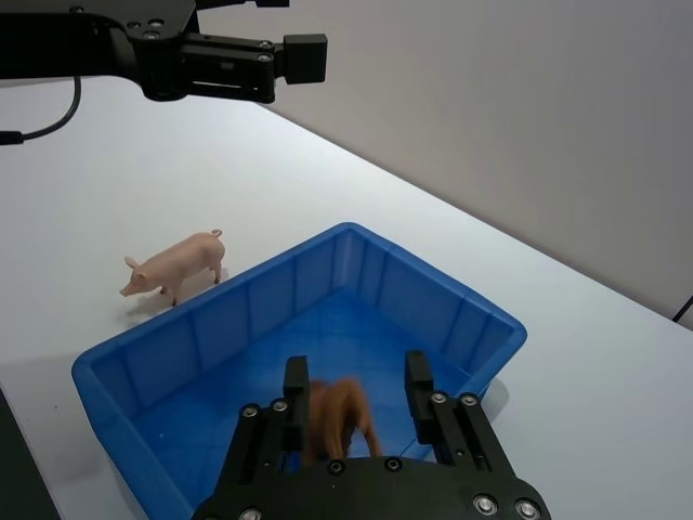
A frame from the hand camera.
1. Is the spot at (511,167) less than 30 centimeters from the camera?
No
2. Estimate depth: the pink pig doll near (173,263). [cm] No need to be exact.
36 centimeters
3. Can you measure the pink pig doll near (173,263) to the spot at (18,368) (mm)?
133 millimeters
